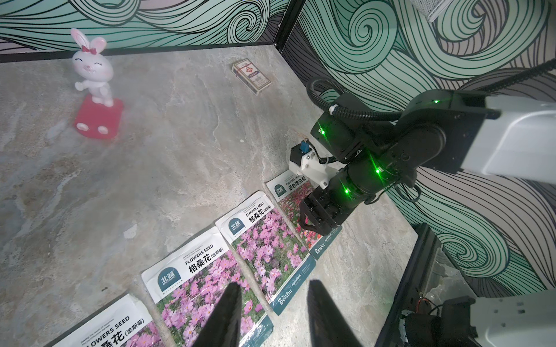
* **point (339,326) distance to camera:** 2.6 inches
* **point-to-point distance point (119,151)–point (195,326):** 10.5 inches
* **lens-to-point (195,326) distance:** 10.1 inches
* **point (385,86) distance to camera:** 20.7 inches
